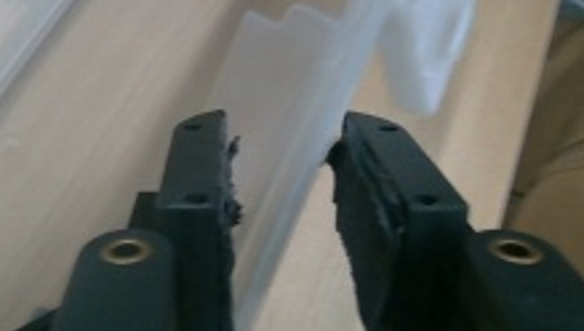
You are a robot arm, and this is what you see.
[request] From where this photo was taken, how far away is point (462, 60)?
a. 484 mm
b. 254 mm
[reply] b
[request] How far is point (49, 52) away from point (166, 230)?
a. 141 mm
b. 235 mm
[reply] a
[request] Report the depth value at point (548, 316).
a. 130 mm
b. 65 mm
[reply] b
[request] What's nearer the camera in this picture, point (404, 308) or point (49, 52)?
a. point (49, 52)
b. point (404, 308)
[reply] b
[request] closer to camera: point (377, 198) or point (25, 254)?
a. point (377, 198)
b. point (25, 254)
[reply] a
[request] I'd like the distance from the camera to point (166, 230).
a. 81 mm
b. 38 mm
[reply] a
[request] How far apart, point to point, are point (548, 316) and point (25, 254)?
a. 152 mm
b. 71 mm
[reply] a
